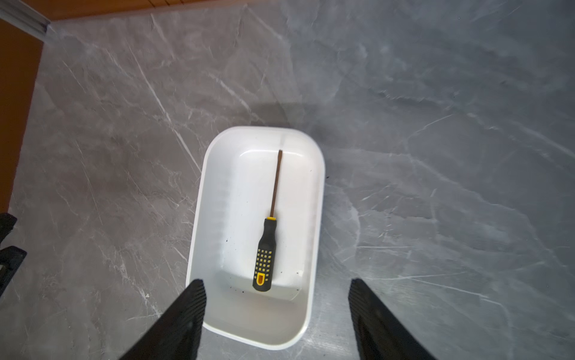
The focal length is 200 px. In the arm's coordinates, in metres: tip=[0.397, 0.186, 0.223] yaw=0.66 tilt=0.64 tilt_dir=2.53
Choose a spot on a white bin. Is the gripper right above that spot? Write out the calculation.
White bin: at (262, 319)
Going straight down, the gripper lands at: (311, 244)
Gap right in the picture ≈ -0.065 m
Gap up in the picture ≈ -0.092 m
Picture right, in the arm's axes = (cos(yaw), sin(yaw)) = (cos(0.66), sin(0.66)) = (0.790, 0.613)
Picture up, in the arm's axes = (-sin(yaw), cos(yaw)) = (-0.613, 0.790)
Move = gap right × picture right + gap up × picture up = -0.065 × (0.790, 0.613) + (-0.092) × (-0.613, 0.790) = (0.005, -0.113) m
Target = tip + move = (0.397, 0.186) + (0.005, -0.113) = (0.402, 0.073) m
Length of the move = √(0.005² + (-0.113)²) = 0.113 m
Lined up (within 0.02 m)? 0.113 ≥ 0.02, so no
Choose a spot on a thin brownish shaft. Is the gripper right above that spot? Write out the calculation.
Thin brownish shaft: at (280, 150)
Going straight down, the gripper lands at: (311, 244)
Gap right in the picture ≈ -0.051 m
Gap up in the picture ≈ 0.122 m
Picture right, in the arm's axes = (cos(yaw), sin(yaw)) = (cos(0.66), sin(0.66)) = (0.790, 0.613)
Picture up, in the arm's axes = (-sin(yaw), cos(yaw)) = (-0.613, 0.790)
Move = gap right × picture right + gap up × picture up = -0.051 × (0.790, 0.613) + 0.122 × (-0.613, 0.790) = (-0.115, 0.065) m
Target = tip + move = (0.397, 0.186) + (-0.115, 0.065) = (0.282, 0.251) m
Length of the move = √((-0.115)² + 0.065²) = 0.132 m
Lined up (within 0.02 m)? 0.132 ≥ 0.02, so no
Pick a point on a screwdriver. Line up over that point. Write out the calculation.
Screwdriver: at (266, 245)
Going straight down, the gripper lands at: (311, 244)
Gap right in the picture ≈ -0.067 m
Gap up in the picture ≈ -0.011 m
Picture right, in the arm's axes = (cos(yaw), sin(yaw)) = (cos(0.66), sin(0.66)) = (0.790, 0.613)
Picture up, in the arm's axes = (-sin(yaw), cos(yaw)) = (-0.613, 0.790)
Move = gap right × picture right + gap up × picture up = -0.067 × (0.790, 0.613) + (-0.011) × (-0.613, 0.790) = (-0.046, -0.050) m
Target = tip + move = (0.397, 0.186) + (-0.046, -0.050) = (0.351, 0.136) m
Length of the move = √((-0.046)² + (-0.050)²) = 0.068 m
Lined up already (within 0.02 m)? 0.068 ≥ 0.02, so no
